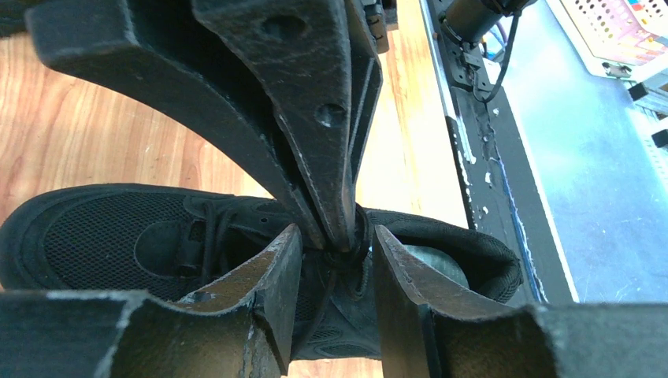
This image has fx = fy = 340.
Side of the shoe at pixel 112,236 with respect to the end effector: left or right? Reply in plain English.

The answer is left.

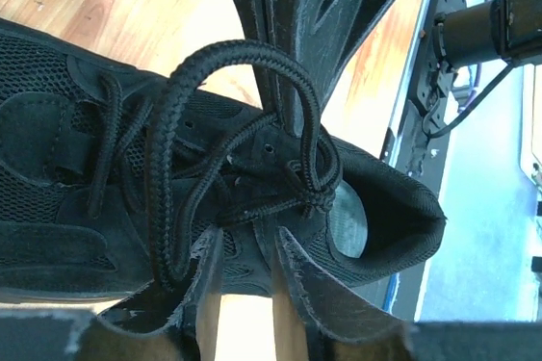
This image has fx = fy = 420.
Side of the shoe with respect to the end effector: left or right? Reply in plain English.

The answer is left.

